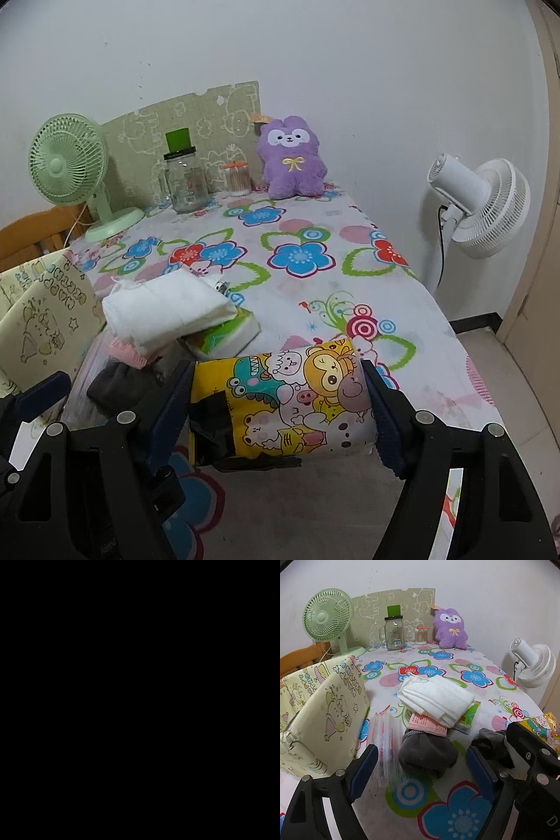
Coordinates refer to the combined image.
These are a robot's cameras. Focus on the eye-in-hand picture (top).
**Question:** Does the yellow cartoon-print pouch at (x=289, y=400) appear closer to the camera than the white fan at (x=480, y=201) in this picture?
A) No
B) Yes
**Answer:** B

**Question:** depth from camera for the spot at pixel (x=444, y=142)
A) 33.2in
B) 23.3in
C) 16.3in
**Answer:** B

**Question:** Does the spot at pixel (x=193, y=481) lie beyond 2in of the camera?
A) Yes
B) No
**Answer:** A

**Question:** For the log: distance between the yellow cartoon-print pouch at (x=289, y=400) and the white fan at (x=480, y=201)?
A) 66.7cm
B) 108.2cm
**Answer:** A

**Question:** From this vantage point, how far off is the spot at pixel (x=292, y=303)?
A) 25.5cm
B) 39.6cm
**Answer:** A

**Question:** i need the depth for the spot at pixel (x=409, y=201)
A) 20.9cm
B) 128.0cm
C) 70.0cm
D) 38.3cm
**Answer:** C

